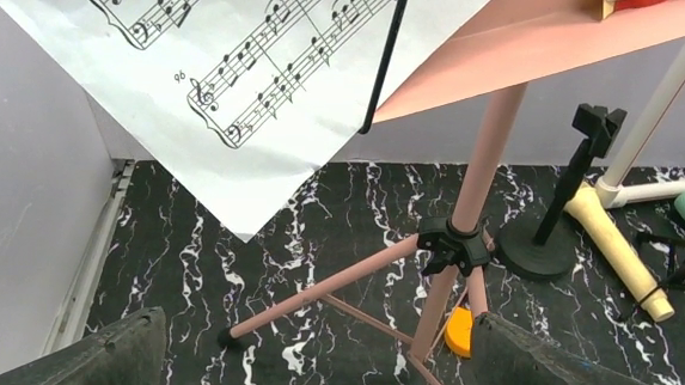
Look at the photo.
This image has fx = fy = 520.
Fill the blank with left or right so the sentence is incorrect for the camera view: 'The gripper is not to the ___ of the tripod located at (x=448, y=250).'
Left.
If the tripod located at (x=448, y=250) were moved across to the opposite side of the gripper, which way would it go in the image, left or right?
Left.
